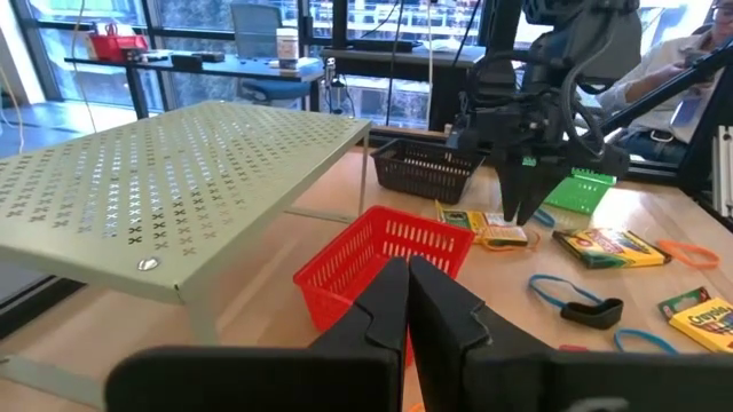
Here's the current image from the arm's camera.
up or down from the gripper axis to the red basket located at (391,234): down
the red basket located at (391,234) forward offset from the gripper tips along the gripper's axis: 0.275 meters
